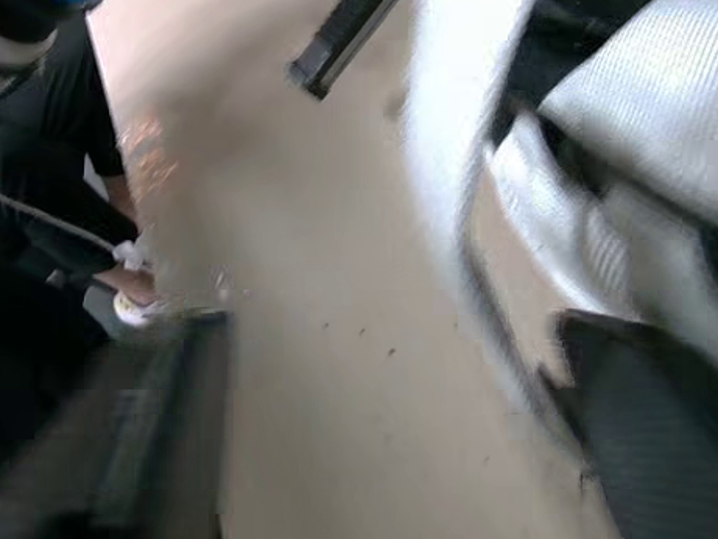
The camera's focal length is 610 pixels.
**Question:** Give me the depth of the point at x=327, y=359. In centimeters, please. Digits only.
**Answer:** 16

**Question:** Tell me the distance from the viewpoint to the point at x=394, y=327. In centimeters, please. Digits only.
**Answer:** 15

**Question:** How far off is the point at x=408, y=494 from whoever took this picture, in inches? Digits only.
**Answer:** 5

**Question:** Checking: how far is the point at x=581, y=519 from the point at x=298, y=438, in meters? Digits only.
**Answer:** 0.07

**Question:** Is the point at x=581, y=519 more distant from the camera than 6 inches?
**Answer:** Nope

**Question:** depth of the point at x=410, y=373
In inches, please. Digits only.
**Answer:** 6

